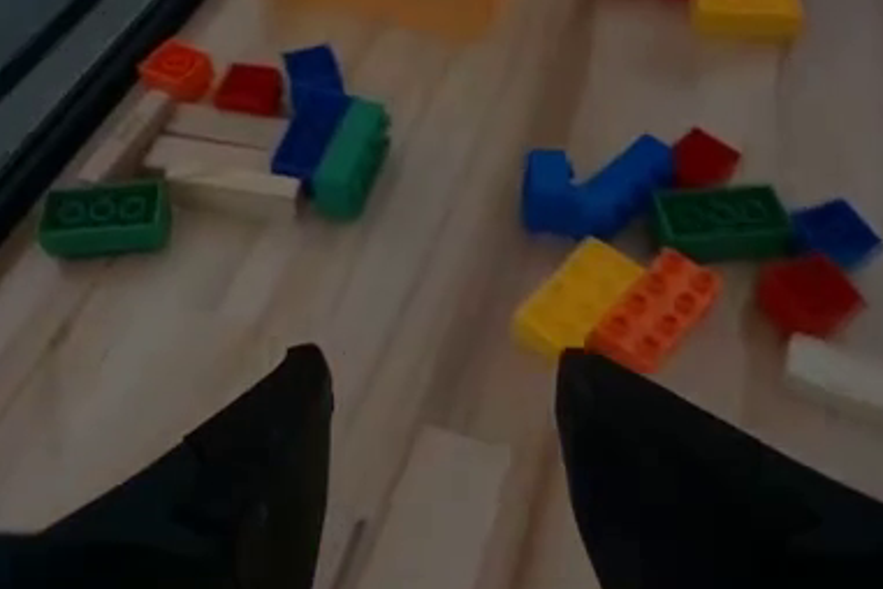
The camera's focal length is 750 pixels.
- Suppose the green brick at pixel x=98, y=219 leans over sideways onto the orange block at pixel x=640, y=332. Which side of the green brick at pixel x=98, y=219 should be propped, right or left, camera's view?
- right
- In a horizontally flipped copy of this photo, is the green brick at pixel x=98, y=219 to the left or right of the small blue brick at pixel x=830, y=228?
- right
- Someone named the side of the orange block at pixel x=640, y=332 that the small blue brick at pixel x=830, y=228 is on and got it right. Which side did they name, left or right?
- right
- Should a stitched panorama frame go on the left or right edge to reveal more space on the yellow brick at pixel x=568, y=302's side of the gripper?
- right
